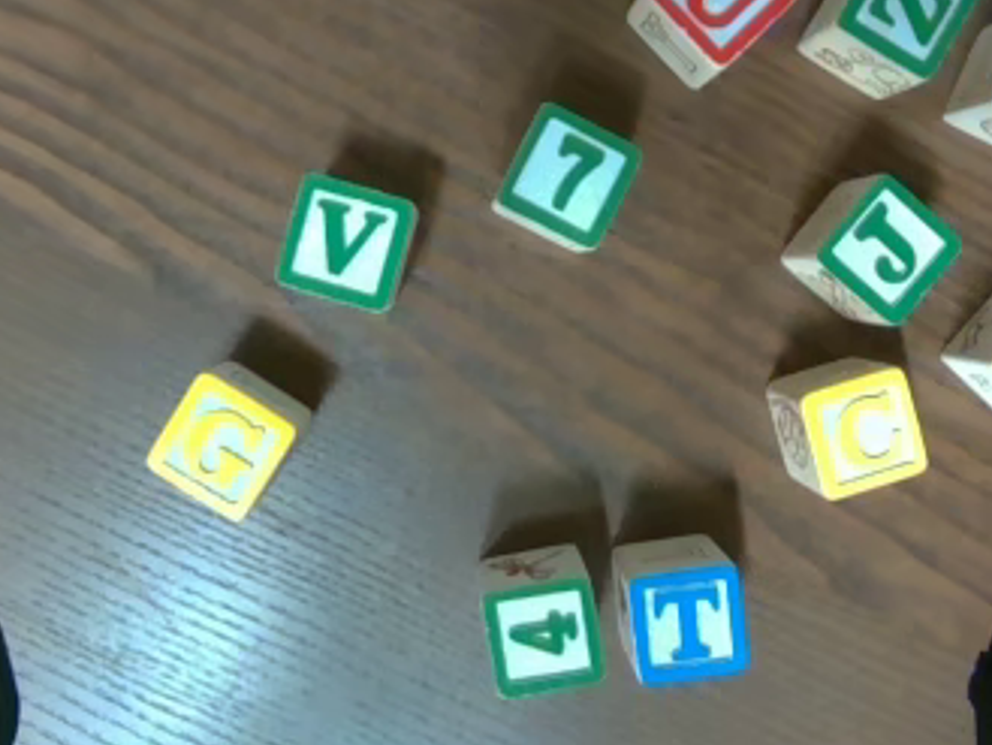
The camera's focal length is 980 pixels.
Prompt: Tell me if the yellow cube at (233, 426) is further right than the fingers. Write 1 for yes and 0 for no.
Response: 0

Prompt: Do you know how far the fingertips are from the B-sided cube at (872, 251) (metres)?
Response: 0.202

